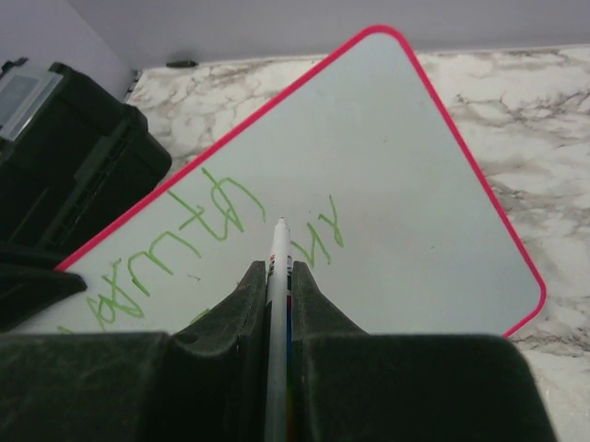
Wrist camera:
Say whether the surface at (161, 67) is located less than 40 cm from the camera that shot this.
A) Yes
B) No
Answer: B) No
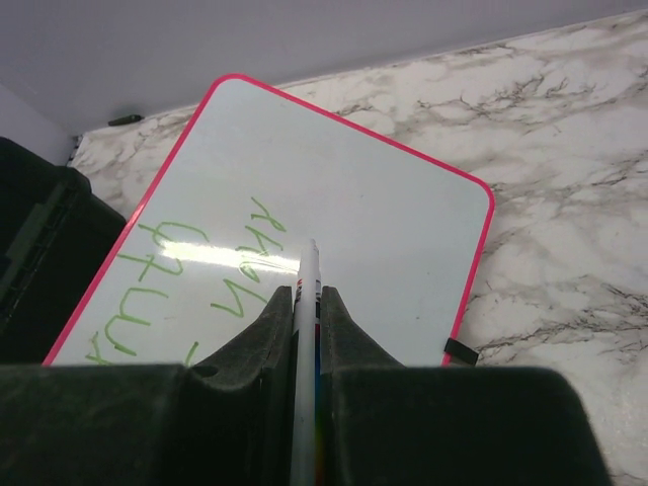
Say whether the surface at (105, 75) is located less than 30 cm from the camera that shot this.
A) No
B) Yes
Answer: A) No
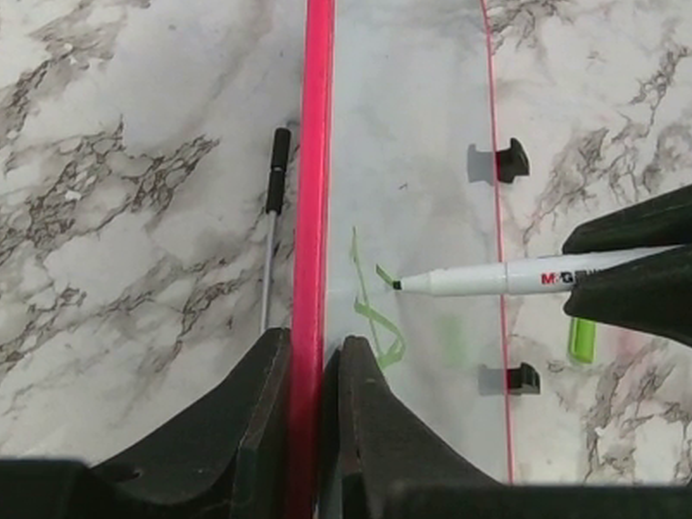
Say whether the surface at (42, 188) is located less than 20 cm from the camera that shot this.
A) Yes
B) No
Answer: B) No
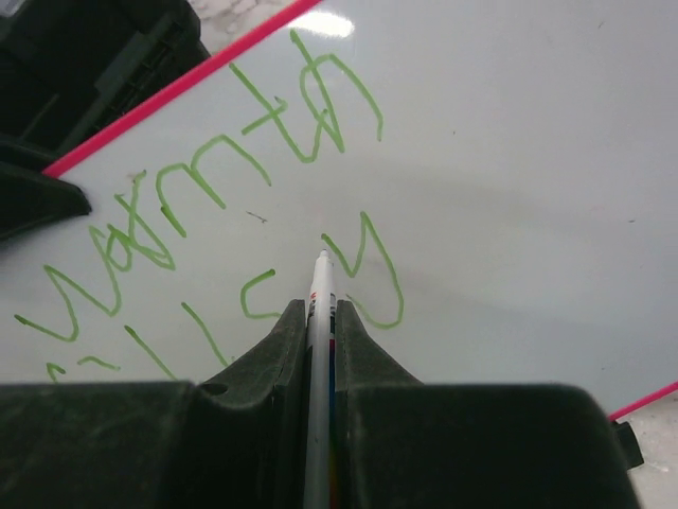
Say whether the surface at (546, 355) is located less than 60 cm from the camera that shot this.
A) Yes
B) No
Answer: A) Yes
